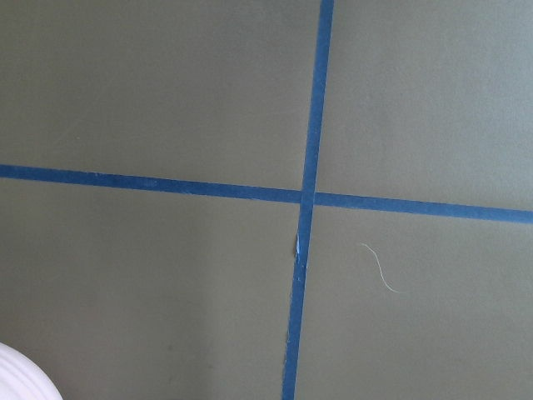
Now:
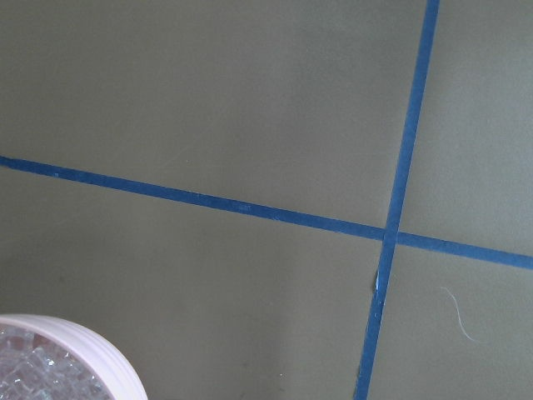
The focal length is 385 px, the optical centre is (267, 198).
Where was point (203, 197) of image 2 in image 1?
[102, 176]
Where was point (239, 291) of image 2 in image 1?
[155, 273]
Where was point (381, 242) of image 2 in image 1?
[298, 204]
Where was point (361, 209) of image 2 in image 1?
[276, 173]
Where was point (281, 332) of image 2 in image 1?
[205, 309]
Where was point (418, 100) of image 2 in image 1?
[325, 50]
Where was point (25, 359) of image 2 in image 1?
out of view
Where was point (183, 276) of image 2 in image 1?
[91, 264]
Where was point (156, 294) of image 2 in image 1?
[64, 287]
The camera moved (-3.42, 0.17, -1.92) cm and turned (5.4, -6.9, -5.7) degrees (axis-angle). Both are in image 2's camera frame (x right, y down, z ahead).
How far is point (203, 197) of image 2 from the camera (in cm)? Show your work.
Match in image 1: (102, 176)
Lens distortion: small
Without the rotation = (102, 176) rotated by (-5.4, 6.9, 5.7) degrees = (156, 199)
Parallax in x = 156 - 203 = -47 px
Pixels from centre = 156 - 267 = -111 px
Depth = (focal length * move right - pixels from centre * move ahead) / parallax = (385 * (-3.42) - (-111) * (-1.92)) / (-47) = (-1316.7 - 213.12) / (-47) = -1529.82 / (-47) = 32.5 cm
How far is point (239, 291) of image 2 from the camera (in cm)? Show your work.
Match in image 1: (155, 273)
Lens distortion: small
Without the rotation = (155, 273) rotated by (-5.4, 6.9, 5.7) degrees = (193, 299)
Parallax in x = 193 - 239 = -46 px
Pixels from centre = 193 - 267 = -74 px
Depth = (focal length * move right - pixels from centre * move ahead) / parallax = (385 * (-3.42) - (-74) * (-1.92)) / (-46) = (-1316.7 - 142.08) / (-46) = -1458.78 / (-46) = 31.7 cm
